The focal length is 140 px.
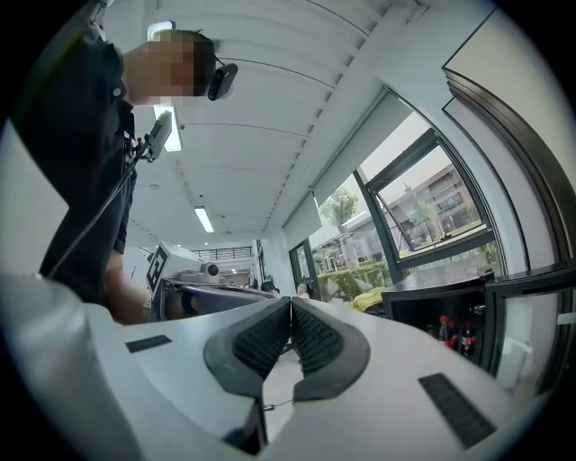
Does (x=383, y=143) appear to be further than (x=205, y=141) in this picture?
No

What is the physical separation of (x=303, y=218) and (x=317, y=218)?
0.44m

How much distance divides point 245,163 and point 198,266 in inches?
83.90

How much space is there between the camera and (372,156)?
124.1 cm

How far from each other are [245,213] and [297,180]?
1.72 meters

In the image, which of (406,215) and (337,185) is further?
(337,185)

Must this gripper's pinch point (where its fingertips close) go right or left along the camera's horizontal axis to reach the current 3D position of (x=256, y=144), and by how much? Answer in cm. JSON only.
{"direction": "left", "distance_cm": 45.1}

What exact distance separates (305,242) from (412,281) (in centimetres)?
232.4

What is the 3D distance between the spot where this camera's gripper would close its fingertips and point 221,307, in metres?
0.06

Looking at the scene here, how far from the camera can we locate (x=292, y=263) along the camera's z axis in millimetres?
3369

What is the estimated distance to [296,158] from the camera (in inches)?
79.78

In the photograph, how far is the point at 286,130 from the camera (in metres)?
1.54

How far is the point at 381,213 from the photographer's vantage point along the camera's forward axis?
47.42 inches

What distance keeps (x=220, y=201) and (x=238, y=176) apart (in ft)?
2.68

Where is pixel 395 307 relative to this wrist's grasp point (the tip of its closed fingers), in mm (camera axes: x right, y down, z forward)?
(393, 229, 275)

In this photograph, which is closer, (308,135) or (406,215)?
(406,215)

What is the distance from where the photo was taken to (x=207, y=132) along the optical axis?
1.31m

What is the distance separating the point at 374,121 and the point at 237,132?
1.59 meters

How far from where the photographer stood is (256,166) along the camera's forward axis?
2020 millimetres

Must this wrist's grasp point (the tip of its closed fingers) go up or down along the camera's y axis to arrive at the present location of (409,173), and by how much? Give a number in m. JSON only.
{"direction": "up", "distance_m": 0.584}

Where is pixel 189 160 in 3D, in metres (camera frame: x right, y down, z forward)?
(-1.453, -1.008, 1.567)

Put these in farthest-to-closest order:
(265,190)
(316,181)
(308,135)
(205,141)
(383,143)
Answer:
(265,190), (316,181), (308,135), (205,141), (383,143)

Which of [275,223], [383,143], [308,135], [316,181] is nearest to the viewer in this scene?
[383,143]

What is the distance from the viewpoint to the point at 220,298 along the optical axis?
11.2 centimetres

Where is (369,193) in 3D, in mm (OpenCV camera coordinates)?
(840, -395, 1289)

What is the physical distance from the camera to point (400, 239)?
1138 millimetres

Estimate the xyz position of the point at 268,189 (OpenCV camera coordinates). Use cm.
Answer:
(-42.8, -82.0, 263.1)
